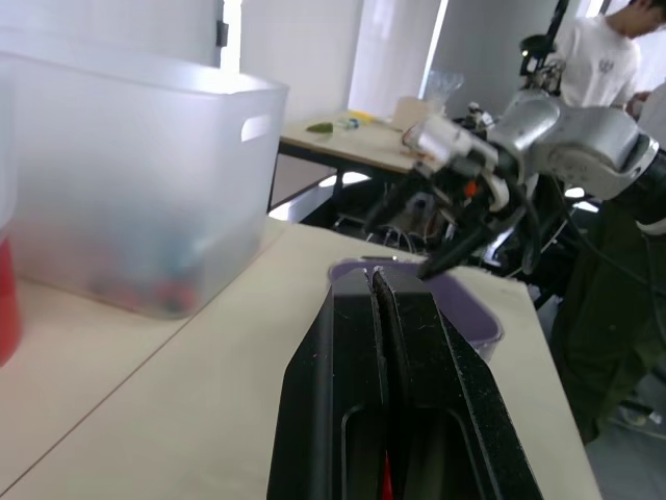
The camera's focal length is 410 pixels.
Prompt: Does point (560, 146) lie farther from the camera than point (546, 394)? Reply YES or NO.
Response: NO

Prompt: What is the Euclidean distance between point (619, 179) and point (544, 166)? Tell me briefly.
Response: ~56 mm

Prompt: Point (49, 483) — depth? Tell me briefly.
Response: The camera is 254 mm from point (49, 483).

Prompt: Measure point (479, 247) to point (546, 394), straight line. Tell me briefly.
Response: The distance is about 209 mm.

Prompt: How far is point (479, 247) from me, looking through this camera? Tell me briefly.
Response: About 318 mm from the camera.

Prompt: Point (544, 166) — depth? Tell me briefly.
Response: The camera is 351 mm from point (544, 166).

